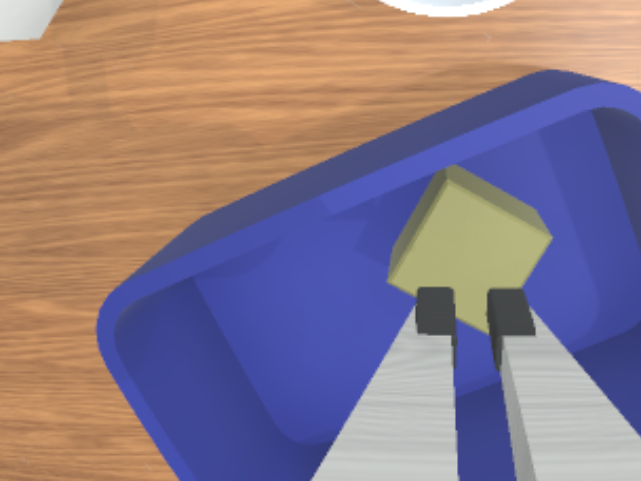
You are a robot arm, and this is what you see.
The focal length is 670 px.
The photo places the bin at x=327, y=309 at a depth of 30.5 cm.
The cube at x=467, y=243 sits 23.9 cm from the camera.
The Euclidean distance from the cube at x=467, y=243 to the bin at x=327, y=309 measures 8.8 cm.
